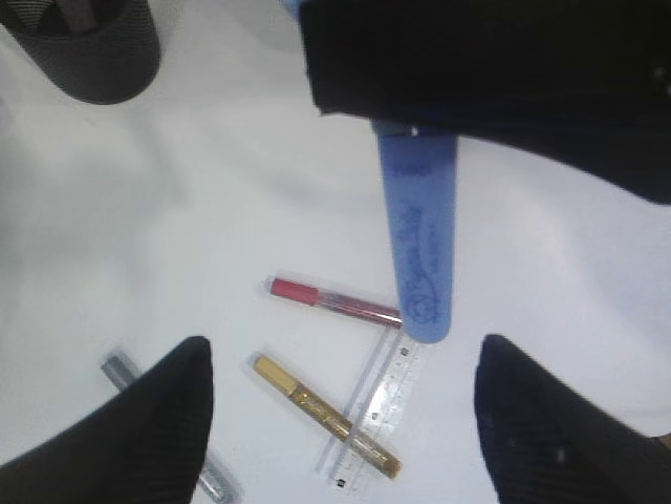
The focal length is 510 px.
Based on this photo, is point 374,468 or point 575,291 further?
point 575,291

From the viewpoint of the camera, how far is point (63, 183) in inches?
13.91

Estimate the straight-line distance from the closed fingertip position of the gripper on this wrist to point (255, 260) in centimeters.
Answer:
26.2

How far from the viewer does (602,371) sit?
422 millimetres

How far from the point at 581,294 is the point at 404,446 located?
0.188 meters

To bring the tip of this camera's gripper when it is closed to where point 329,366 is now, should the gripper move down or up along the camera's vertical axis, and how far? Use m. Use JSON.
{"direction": "down", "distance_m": 0.065}

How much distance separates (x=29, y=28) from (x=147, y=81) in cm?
7.5

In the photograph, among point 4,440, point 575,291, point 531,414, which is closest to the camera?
point 531,414

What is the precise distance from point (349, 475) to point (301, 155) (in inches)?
9.29

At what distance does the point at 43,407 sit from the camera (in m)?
0.340

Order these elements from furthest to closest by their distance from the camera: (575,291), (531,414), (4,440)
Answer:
1. (575,291)
2. (4,440)
3. (531,414)

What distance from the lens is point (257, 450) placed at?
0.364 meters

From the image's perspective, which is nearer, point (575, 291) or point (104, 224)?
point (104, 224)

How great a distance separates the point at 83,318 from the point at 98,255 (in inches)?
1.69

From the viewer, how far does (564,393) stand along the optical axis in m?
0.091

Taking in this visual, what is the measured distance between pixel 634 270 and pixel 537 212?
0.325ft

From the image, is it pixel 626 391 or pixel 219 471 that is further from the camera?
pixel 626 391

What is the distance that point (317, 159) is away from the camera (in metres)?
0.390

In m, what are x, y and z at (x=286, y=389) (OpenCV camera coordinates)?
(-0.035, 0.107, 0.360)

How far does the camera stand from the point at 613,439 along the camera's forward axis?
0.251 ft

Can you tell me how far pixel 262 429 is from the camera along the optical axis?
36.6 centimetres

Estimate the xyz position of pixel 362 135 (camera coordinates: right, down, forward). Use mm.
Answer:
(20, -76, 400)

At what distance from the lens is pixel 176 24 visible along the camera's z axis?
379 mm

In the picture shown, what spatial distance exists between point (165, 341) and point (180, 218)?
8.6cm

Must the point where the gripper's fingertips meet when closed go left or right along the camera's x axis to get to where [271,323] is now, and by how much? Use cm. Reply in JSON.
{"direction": "left", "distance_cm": 5.0}

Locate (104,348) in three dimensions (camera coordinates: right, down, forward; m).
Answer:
(-0.156, 0.076, 0.350)

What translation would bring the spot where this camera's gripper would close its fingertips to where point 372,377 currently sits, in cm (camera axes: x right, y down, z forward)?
(2.5, 7.5, 26.5)
